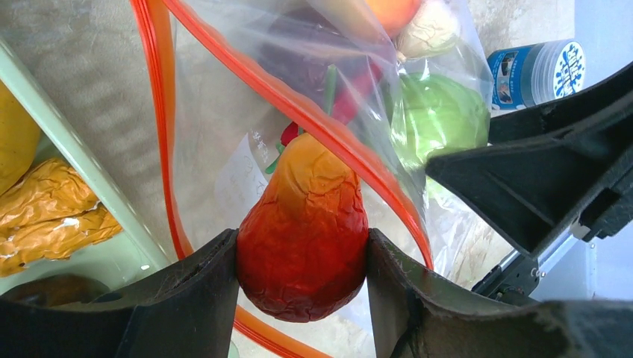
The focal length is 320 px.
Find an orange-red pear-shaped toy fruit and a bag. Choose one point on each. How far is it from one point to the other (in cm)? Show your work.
Orange-red pear-shaped toy fruit: at (304, 230), depth ≈ 11.6 cm
Bag: at (236, 89), depth ≈ 21.5 cm
Gap in the image plane ≈ 9.4 cm
Depth gap = 21.5 - 11.6 = 9.9 cm
Distance = sqrt(gap in the image plane^2 + depth gap^2) = sqrt(9.4^2 + 9.9^2) = 13.7 cm
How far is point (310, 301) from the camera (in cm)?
11.5
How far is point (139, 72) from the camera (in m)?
0.19
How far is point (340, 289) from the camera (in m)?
0.12
